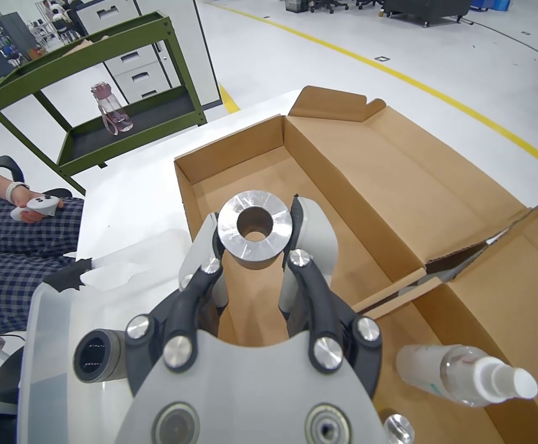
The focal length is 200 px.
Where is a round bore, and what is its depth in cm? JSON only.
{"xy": [278, 223], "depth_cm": 10.8}
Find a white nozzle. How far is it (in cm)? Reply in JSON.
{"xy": [445, 374], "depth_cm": 12.1}
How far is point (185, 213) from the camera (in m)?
0.28
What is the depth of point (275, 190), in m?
0.35
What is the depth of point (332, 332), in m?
0.06
